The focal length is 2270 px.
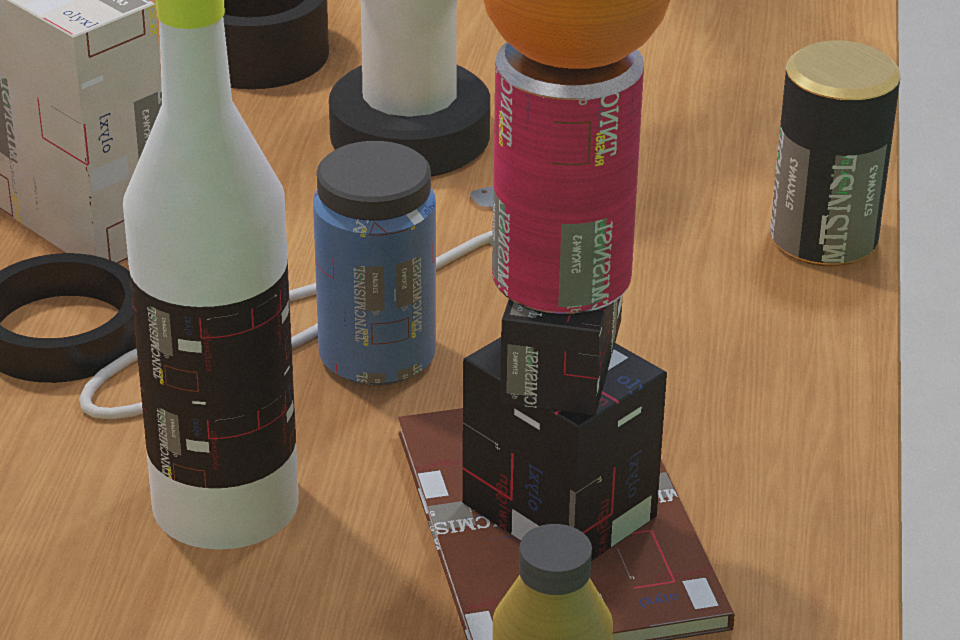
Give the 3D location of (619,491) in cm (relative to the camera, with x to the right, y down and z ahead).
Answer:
(6.9, 8.4, 111.8)

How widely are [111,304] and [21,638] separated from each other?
11.05 inches

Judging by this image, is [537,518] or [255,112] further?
[255,112]

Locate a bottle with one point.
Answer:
(211,301)

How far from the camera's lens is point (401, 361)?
4.103 feet

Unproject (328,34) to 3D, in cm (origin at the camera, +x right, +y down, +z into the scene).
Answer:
(-10.7, -20.1, 159.7)

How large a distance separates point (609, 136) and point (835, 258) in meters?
0.394

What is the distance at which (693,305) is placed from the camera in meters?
1.330

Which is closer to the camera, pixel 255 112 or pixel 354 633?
pixel 354 633

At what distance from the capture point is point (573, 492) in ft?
3.575

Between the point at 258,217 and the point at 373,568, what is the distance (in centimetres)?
19.9

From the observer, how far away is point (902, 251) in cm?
269.4

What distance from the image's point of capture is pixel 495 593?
3.635ft

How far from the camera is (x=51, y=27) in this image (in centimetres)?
127.0

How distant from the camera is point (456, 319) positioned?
131.6 cm

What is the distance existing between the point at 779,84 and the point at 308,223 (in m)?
0.357

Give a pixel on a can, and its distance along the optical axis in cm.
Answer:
[565,181], 100.5 cm

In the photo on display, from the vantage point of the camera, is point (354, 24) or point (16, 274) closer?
point (16, 274)

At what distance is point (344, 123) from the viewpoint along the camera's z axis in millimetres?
1436
